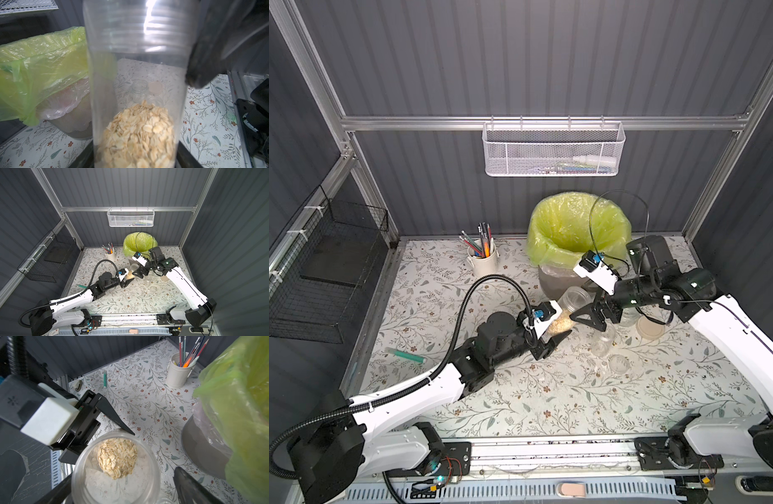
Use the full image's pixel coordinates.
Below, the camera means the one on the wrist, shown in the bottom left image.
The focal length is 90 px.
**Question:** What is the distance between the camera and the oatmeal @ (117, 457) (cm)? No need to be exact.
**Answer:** ~13 centimetres

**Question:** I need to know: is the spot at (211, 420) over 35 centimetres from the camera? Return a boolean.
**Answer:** false

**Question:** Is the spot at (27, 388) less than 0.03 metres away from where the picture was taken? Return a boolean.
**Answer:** false

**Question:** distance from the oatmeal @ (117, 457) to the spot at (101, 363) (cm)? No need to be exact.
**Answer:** ~68 centimetres

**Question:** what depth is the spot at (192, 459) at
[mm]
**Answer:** ~320 millimetres

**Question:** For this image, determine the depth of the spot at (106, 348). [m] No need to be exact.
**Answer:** ~0.59 metres

